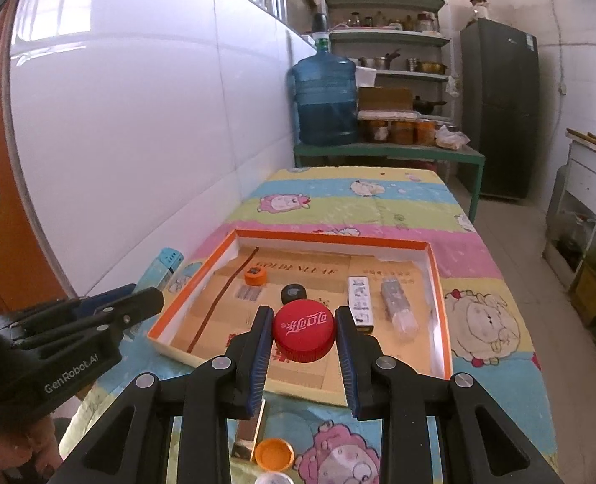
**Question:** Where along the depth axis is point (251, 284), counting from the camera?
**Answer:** Point (251, 284) is at a depth of 32.4 centimetres.

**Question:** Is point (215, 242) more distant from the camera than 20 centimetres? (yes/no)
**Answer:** Yes.

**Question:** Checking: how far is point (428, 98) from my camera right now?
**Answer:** Point (428, 98) is at a depth of 175.5 centimetres.

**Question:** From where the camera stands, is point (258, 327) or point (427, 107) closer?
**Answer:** Comparing point (258, 327) and point (427, 107), the smaller distance from the camera belongs to point (258, 327).

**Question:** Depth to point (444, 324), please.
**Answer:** Relative to the camera, point (444, 324) sits at a depth of 21.2 centimetres.

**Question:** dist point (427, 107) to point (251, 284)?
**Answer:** Measured point to point, point (427, 107) and point (251, 284) are 209.1 centimetres apart.

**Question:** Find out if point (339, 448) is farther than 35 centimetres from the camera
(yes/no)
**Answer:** No.

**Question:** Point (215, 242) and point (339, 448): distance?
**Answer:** distance from point (215, 242) to point (339, 448) is roughly 37.9 centimetres

